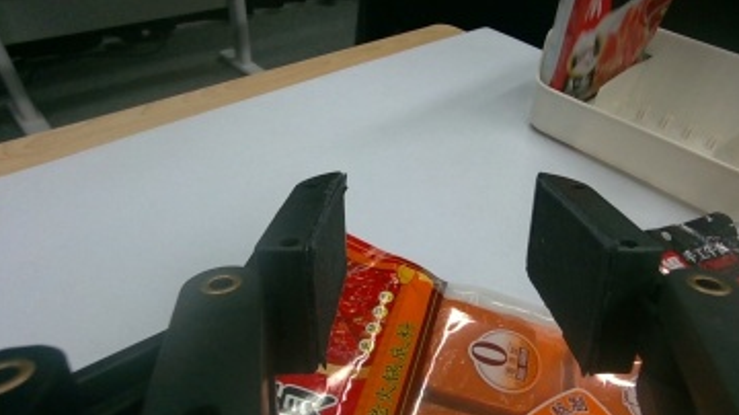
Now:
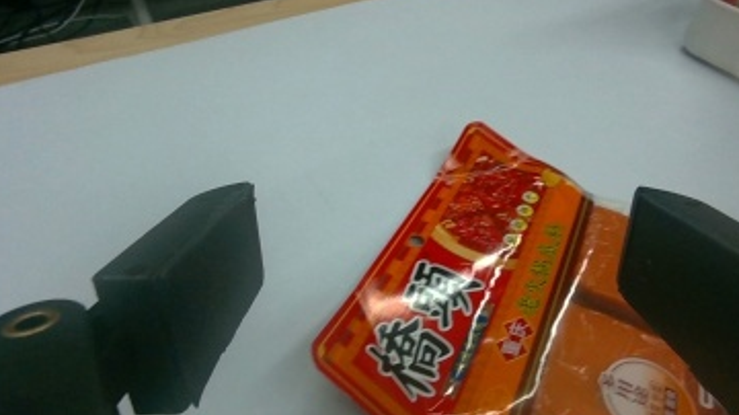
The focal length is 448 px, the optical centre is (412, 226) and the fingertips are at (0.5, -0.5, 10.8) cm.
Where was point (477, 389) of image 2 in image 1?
out of view
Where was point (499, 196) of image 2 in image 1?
[356, 299]
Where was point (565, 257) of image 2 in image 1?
[414, 359]
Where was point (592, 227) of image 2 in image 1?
[440, 322]
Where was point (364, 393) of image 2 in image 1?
out of view
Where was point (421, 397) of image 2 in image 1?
out of view
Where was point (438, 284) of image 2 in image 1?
[290, 407]
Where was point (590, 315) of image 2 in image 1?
out of view
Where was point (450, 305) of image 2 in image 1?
out of view
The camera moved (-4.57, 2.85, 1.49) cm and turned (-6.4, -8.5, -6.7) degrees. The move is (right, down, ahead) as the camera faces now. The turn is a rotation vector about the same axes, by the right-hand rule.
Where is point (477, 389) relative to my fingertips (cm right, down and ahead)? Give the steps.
Same point in image 1: out of view, so can't triangulate
Depth by eye ≈ 17.8 cm
Right of the camera = (x - centre x) × depth / focal length = (477 - 412) × 17.8 / 448 = 2.6 cm
Down from the camera = (y - centre y) × depth / focal length = (389 - 226) × 17.8 / 448 = 6.5 cm
From the fingertips = (right, down, depth) - fingertips = (2.6, 6.5, 17.8) - (0.5, -0.5, 10.8) = (2.1, 7.0, 7.0) cm
Is that point where the fingertips would close? no
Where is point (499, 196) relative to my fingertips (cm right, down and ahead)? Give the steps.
Same point in image 1: (356, 299)
Lens distortion: small
Corrected for the turn = (356, 299) rotated by (6.4, 8.5, 6.7) degrees = (418, 245)
Shift in x = 418 - 499 = -81 px
Pixels from centre = 418 - 412 = 6 px
Depth = (focal length × move right - pixels from centre × move ahead) / shift = (448 × (-4.57) - 6 × 1.49) / (-81) = (-2047.36 - 8.94) / (-81) = -2056.3 / (-81) = 25.4 cm
Right of the camera = (x - centre x) × depth / focal length = (499 - 412) × 25.4 / 448 = 4.9 cm
Down from the camera = (y - centre y) × depth / focal length = (196 - 226) × 25.4 / 448 = -1.7 cm
From the fingertips = (right, down, depth) - fingertips = (4.9, -1.7, 25.4) - (0.5, -0.5, 10.8) = (4.4, -1.2, 14.6) cm
Is that point where the fingertips would close? no
